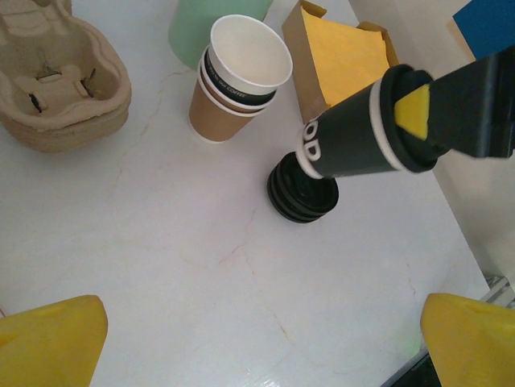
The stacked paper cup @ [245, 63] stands 5.3 inches high.
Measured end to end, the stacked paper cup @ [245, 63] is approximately 5.8 inches.
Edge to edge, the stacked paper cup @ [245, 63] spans 3.3 inches.
